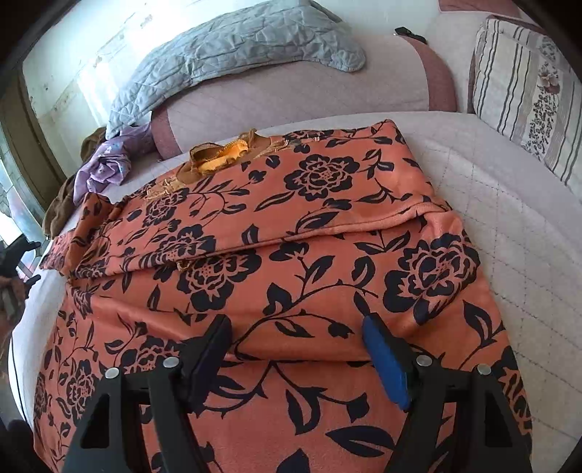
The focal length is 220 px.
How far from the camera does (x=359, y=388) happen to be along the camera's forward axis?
0.092m

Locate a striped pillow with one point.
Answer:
[524, 91]

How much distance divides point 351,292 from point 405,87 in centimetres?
47.4

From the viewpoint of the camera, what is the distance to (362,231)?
146 millimetres

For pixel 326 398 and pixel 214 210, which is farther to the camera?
pixel 214 210

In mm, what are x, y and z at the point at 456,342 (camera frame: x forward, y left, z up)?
(92, -87, -47)

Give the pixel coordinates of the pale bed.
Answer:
(491, 226)

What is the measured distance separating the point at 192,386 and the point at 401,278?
120 millimetres

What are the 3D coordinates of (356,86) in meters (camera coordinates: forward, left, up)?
(0.349, -0.124, 0.347)

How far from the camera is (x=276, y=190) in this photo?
188 mm

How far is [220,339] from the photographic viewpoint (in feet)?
0.310

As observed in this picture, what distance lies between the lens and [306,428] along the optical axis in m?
0.083

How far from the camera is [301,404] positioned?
0.092 metres

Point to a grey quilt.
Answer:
(233, 47)

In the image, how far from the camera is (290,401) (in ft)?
0.306

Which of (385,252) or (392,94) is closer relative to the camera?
(385,252)

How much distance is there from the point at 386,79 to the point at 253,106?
28.9cm

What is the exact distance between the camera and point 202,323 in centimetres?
12.4

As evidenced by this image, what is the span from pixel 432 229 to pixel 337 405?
12.2cm

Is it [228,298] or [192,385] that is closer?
[192,385]
